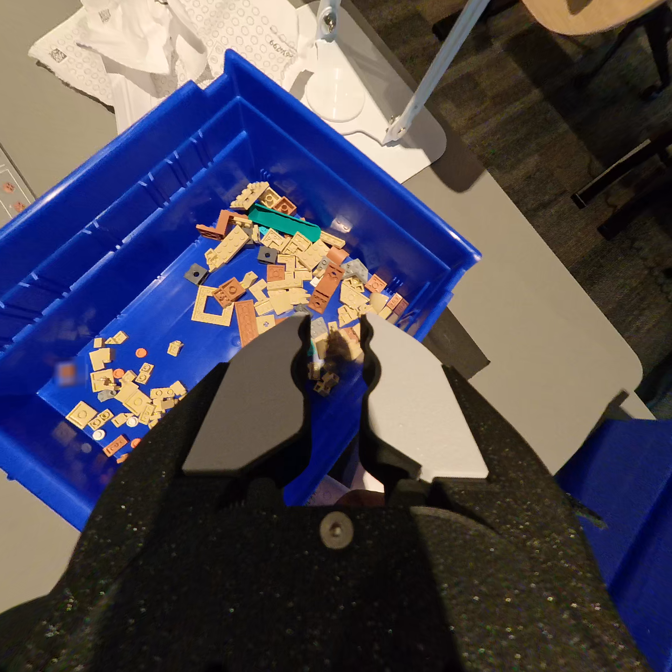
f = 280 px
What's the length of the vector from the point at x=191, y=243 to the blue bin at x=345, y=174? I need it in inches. 6.0
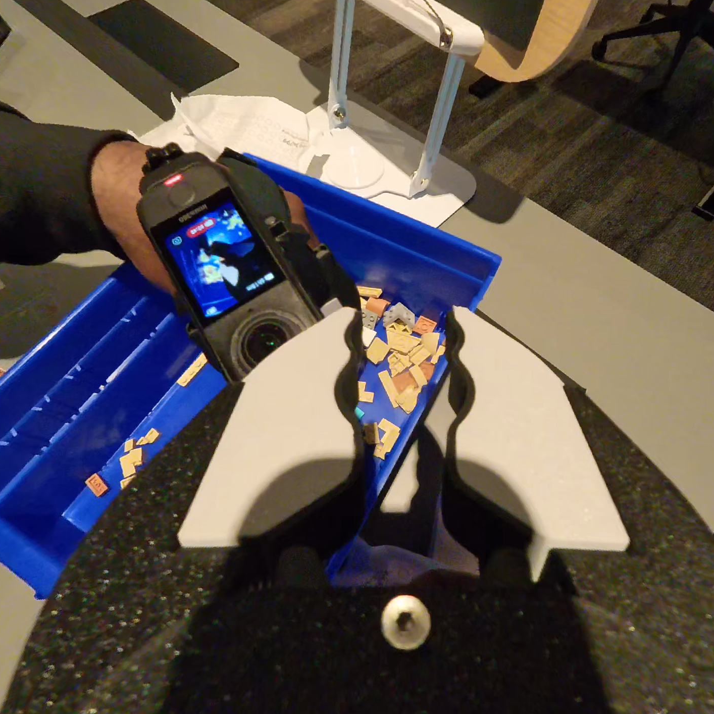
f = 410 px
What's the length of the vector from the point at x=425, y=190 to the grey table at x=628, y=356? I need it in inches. 9.9
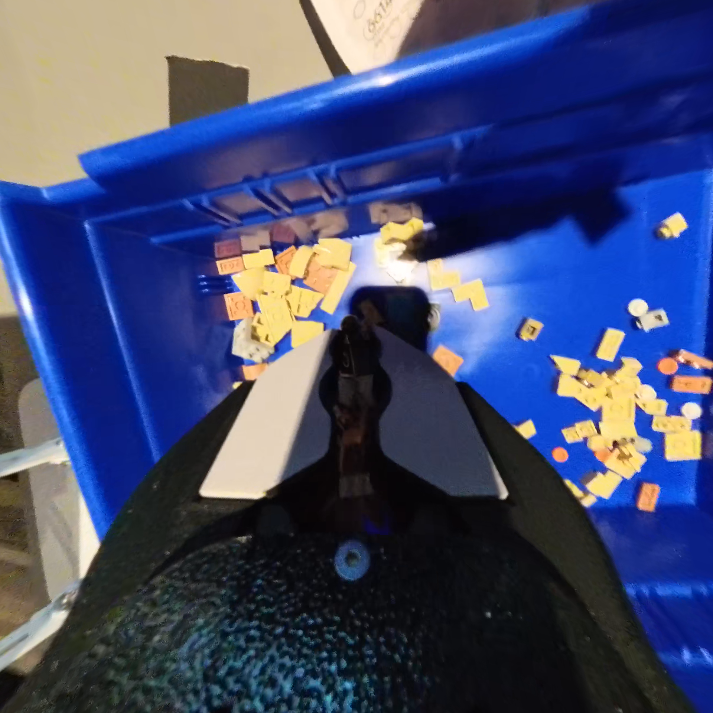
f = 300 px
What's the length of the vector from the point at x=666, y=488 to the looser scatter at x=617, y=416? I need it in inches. 2.2
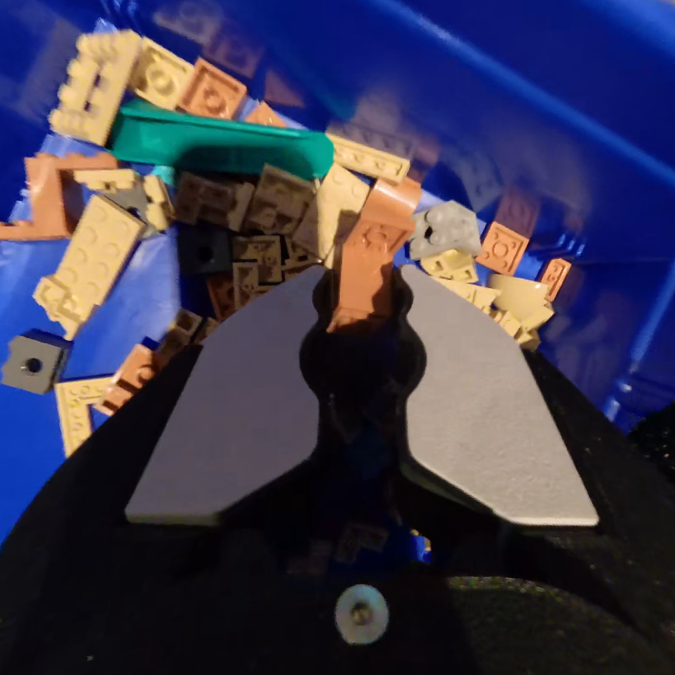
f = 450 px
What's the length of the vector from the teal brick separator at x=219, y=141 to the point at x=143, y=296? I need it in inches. 2.3
